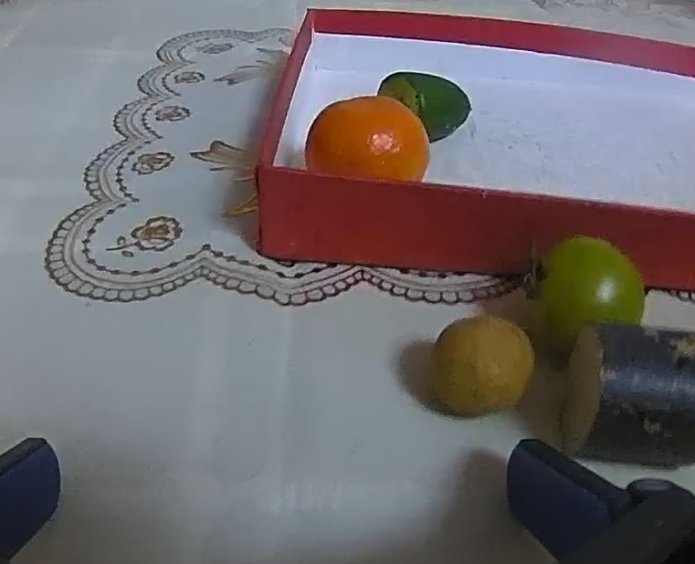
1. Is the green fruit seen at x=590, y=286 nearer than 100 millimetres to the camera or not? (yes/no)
No
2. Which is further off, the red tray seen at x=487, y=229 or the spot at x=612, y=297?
The red tray seen at x=487, y=229
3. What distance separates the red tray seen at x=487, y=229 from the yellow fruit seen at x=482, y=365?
Approx. 59 millimetres
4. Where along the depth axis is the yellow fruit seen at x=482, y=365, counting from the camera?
Approx. 160 millimetres
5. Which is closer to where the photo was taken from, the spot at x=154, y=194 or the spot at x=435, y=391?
The spot at x=435, y=391
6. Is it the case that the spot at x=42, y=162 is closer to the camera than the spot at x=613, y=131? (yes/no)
Yes
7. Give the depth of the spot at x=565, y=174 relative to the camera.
Approx. 274 millimetres
